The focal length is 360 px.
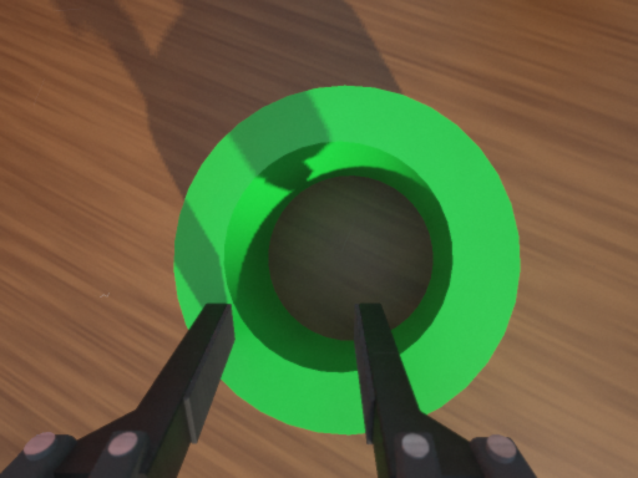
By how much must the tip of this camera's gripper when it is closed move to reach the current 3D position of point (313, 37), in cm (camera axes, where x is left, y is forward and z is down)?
(-0.5, 5.9, -12.5)

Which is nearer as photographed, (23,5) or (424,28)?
(424,28)

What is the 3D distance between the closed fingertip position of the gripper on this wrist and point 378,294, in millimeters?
57

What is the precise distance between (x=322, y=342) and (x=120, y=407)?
11.3 cm

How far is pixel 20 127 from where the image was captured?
0.204 meters

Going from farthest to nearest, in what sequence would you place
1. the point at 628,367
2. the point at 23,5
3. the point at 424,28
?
the point at 23,5 → the point at 424,28 → the point at 628,367

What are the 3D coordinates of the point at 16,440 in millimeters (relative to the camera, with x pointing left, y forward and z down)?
(161, 191, 107)

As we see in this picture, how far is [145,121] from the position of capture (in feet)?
0.621

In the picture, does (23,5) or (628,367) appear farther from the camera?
(23,5)

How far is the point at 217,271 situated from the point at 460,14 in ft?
0.511

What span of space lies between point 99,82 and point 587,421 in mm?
282

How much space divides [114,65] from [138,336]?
0.146m

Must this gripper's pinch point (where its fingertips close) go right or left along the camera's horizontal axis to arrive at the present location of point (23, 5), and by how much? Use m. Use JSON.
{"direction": "left", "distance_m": 0.165}

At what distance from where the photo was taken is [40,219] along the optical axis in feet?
0.648

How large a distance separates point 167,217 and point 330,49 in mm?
116

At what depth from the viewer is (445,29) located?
164 mm

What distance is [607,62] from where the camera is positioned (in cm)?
15.0

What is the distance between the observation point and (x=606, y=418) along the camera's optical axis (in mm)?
142

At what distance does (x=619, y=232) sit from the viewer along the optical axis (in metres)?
0.145

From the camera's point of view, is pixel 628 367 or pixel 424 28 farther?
pixel 424 28

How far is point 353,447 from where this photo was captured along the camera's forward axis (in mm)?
159

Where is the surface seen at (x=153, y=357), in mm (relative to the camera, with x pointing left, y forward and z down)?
(83, 180, 60)

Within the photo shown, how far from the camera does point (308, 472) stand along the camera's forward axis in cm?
16.2

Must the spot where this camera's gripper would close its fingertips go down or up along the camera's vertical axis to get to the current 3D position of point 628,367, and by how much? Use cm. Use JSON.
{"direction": "down", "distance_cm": 2.4}

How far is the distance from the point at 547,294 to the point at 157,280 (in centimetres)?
18.0

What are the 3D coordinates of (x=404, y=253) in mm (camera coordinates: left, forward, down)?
(-38, 160, 6)

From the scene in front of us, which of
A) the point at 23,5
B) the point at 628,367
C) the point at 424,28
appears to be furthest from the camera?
the point at 23,5
